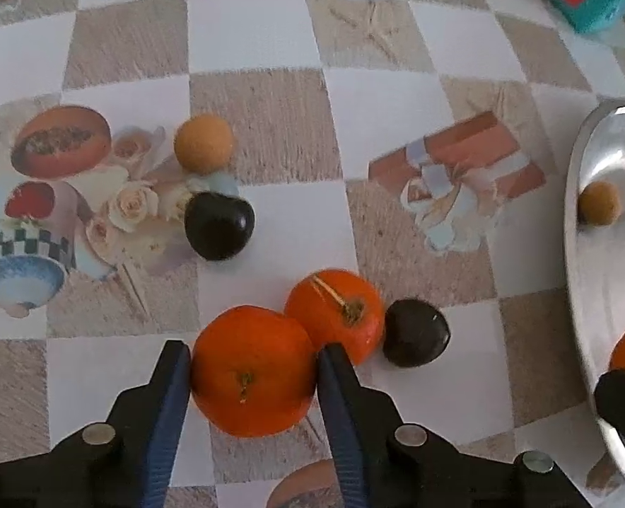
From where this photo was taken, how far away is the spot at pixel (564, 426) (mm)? The camera is 182 millimeters from the spot at pixel (564, 426).
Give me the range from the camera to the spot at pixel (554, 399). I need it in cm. Roughly 18.5 centimeters from the viewpoint.
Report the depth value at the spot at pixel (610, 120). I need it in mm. Around 206 millimeters.
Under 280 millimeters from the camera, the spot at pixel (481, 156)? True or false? true
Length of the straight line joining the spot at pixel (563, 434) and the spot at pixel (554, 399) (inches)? My estimate is 0.8 inches.
